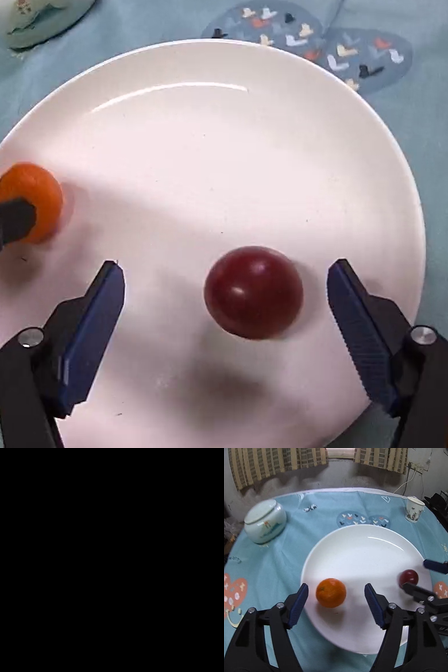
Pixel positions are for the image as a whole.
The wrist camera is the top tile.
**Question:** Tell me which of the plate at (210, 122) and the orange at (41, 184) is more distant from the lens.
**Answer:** The plate

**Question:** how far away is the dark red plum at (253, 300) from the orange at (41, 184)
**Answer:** 12.7 cm

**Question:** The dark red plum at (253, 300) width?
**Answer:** 3.9 cm

